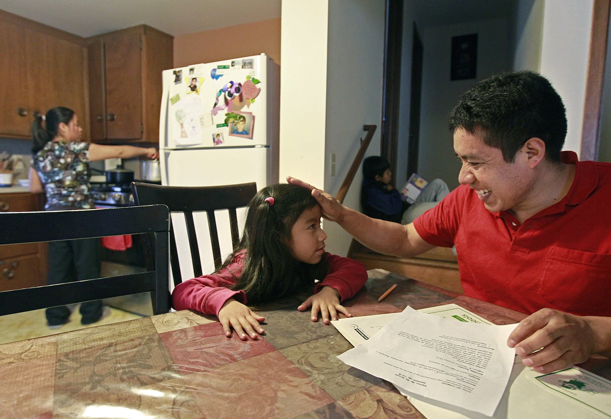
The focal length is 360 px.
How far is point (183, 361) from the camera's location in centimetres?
58

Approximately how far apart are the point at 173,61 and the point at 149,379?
12.3ft

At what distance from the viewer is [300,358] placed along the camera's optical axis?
0.60m

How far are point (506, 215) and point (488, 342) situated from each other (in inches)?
17.3

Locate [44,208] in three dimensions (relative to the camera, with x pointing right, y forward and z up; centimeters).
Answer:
(-210, 292, 1)

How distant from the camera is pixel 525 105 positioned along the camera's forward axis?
811 mm

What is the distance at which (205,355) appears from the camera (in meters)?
0.60

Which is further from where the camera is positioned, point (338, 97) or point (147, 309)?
point (147, 309)

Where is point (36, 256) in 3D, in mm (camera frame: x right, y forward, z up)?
(-2176, 2924, -378)

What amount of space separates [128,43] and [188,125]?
1.56 m

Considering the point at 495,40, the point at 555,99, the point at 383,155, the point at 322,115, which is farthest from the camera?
the point at 495,40

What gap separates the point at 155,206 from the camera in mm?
837

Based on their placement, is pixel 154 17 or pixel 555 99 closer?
pixel 555 99

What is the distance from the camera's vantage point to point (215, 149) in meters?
2.35

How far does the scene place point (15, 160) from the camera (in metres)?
3.26

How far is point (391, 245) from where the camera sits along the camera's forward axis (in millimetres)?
1231

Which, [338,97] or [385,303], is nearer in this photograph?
[385,303]

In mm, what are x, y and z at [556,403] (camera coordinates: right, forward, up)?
(336, 485, -260)

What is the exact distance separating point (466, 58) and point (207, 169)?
4.08 meters

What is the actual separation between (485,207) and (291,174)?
1.18 meters

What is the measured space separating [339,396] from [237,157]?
6.32ft

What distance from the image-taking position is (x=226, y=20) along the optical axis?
328cm

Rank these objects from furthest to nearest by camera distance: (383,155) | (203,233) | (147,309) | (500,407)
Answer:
(383,155)
(147,309)
(203,233)
(500,407)
